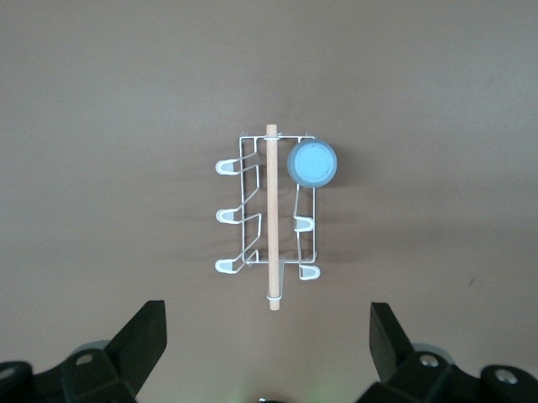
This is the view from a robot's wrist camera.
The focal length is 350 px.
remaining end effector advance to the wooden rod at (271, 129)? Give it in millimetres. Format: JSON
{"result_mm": 289}
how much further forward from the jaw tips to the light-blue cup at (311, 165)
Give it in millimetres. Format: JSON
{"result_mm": 305}
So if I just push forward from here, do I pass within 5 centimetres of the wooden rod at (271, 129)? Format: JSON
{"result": false}
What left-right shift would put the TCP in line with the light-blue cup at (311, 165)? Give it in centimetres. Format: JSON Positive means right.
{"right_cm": 3.9}
